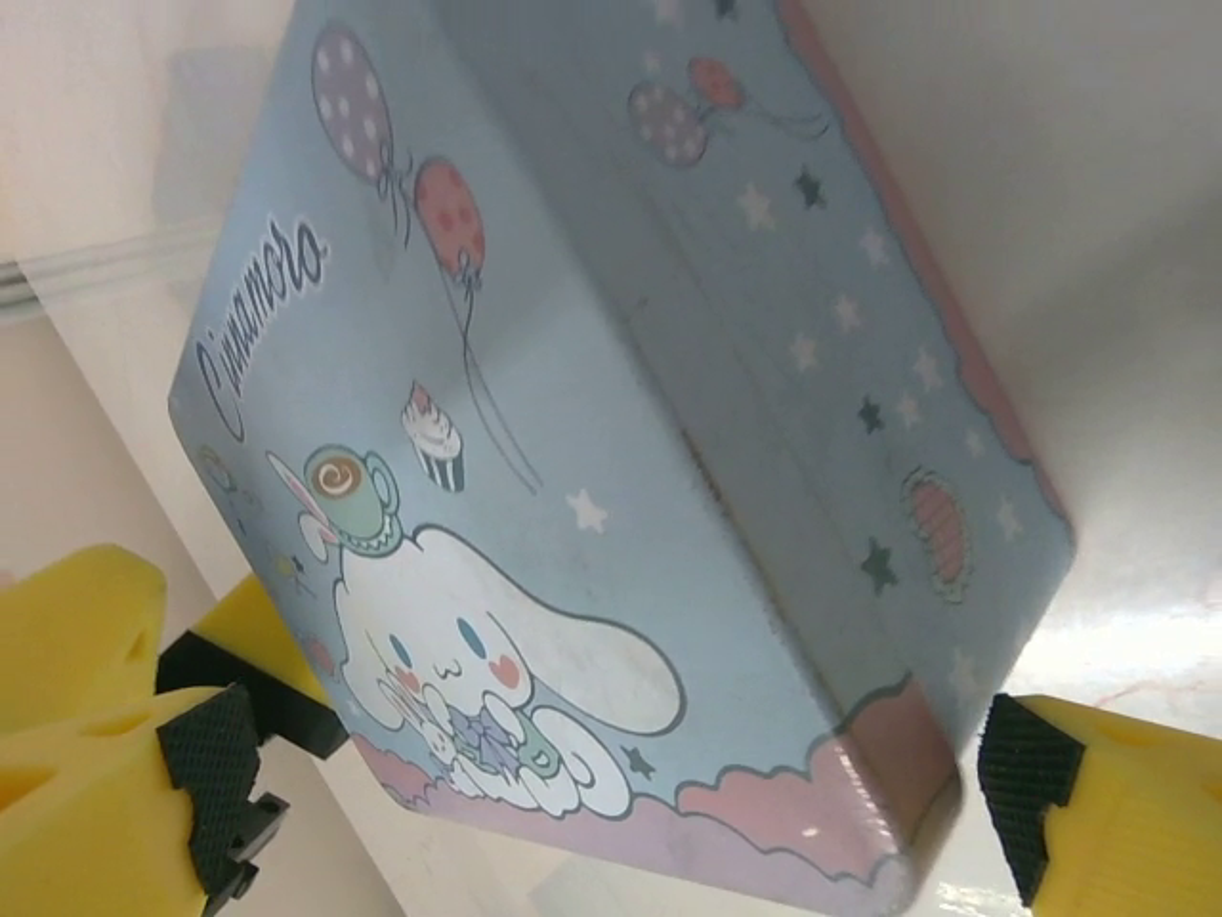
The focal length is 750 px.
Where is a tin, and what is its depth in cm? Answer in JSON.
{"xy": [631, 383], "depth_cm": 7.8}
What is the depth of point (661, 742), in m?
0.100
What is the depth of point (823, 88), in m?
0.116
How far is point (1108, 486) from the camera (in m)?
0.119
